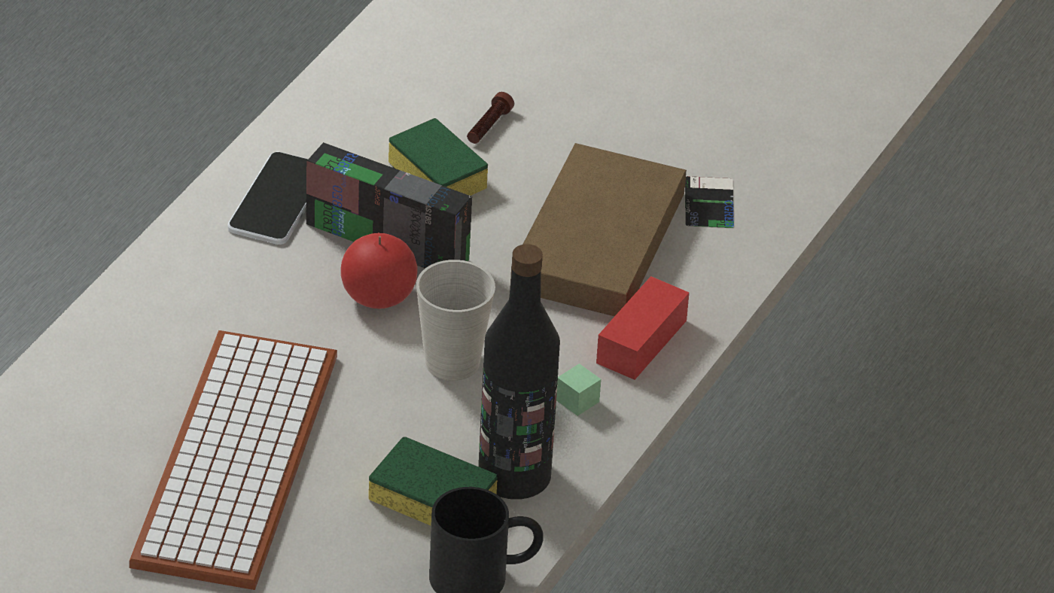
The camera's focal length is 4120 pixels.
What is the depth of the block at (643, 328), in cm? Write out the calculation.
Physical size ≈ 6.0 cm
Edge pixels: (621, 308), (663, 345)
Size in the image = √((663 − 621)² + (345 − 308)²) = 56 px
Depth = focal length × physical size ÷ size in the image = 4120 × 6.0 ÷ 56 = 441.4 cm
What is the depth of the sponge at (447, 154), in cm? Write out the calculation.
Physical size ≈ 11.7 cm
Edge pixels: (393, 135), (487, 169)
Size in the image = √((487 − 393)² + (169 − 135)²) = 100 px
Depth = focal length × physical size ÷ size in the image = 4120 × 11.7 ÷ 100 = 482.0 cm
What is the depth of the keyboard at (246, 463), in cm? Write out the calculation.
Physical size ≈ 13.4 cm
Edge pixels: (176, 439), (293, 480)
Size in the image = √((293 − 176)² + (480 − 439)²) = 124 px
Depth = focal length × physical size ÷ size in the image = 4120 × 13.4 ÷ 124 = 445.2 cm
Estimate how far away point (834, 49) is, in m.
4.827
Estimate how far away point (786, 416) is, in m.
5.375
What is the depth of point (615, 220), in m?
4.520
